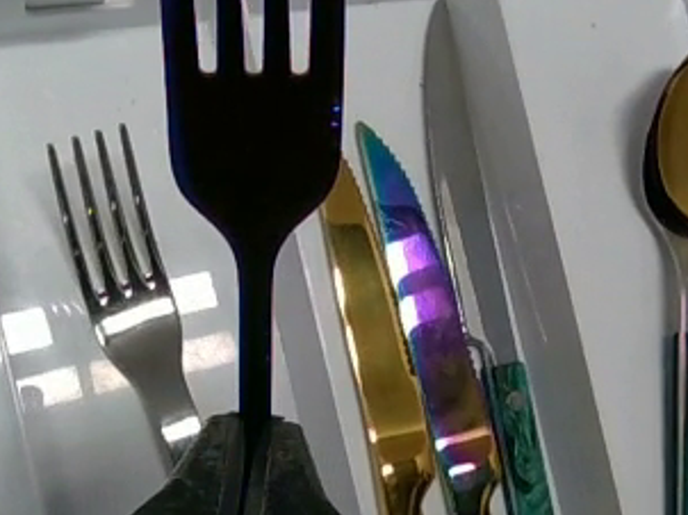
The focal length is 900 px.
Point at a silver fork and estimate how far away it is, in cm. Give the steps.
Location: (133, 304)
Edges: (86, 311), (170, 288)
Size in the image = √((170 - 86)² + (311 - 288)²) = 87 px
Physical size ≈ 2.4 cm
Distance = focal length · physical size / size in the image = 900 · 2.4 / 87 = 24.8 cm
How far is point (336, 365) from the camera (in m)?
0.271
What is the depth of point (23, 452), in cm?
24.2
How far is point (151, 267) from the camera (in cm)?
25.5
